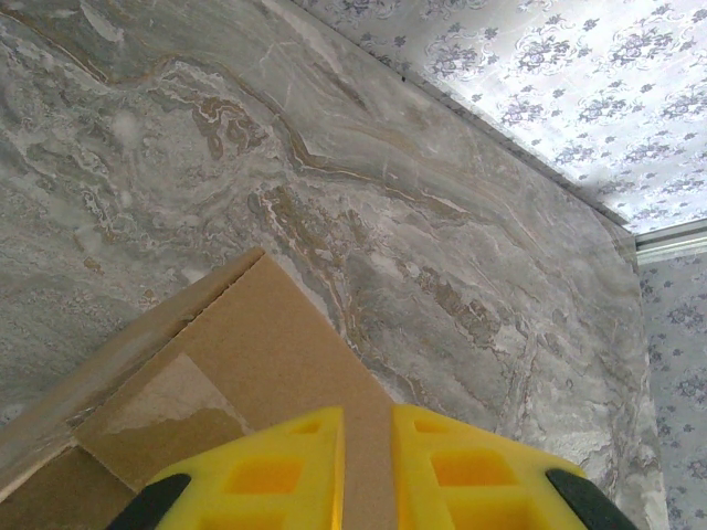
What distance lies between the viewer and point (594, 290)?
595 mm

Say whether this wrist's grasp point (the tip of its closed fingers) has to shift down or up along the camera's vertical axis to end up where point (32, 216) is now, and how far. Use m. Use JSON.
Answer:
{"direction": "up", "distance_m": 0.061}

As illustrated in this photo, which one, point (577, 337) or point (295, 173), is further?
point (577, 337)

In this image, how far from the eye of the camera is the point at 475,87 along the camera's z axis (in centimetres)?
47.6

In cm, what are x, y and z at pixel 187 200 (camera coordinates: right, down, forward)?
(-11.3, -4.3, 28.5)

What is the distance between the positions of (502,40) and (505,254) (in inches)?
8.62

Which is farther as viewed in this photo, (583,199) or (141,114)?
(583,199)

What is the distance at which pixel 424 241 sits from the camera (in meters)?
0.412

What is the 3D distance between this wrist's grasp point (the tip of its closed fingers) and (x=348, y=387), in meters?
0.044

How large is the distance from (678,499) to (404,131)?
68.3 cm

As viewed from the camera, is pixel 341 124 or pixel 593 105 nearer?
pixel 341 124

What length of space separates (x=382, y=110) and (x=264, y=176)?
0.154 m

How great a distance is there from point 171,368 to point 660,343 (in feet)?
2.727

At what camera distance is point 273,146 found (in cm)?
33.3

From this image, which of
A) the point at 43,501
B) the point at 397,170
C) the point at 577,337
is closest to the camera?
the point at 43,501

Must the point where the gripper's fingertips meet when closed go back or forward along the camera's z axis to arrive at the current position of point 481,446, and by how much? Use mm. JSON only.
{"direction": "back", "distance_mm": 24}

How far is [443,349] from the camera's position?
39.7 cm

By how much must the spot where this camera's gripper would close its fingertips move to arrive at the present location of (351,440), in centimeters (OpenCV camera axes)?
(-0.3, 1.8, 3.9)

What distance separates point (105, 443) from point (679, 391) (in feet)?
2.720

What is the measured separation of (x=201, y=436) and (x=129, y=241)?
19.3 cm

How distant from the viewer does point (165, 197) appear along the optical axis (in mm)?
276

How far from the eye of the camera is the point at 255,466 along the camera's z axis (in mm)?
69

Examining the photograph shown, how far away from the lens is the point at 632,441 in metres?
0.570

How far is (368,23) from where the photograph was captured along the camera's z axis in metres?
0.413

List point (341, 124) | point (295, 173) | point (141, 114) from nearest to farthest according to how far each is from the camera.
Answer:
point (141, 114), point (295, 173), point (341, 124)

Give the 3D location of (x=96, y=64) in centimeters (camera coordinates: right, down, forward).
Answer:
(-16.4, -12.6, 26.8)

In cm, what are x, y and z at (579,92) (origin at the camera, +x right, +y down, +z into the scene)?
(24.0, -18.9, 46.7)
